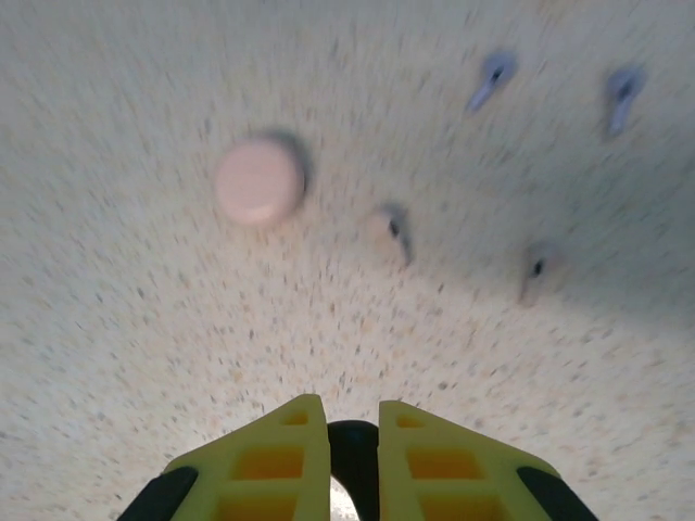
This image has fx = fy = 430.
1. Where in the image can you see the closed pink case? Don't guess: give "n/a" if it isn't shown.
(x=258, y=180)
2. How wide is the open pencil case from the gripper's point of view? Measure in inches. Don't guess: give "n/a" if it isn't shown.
n/a
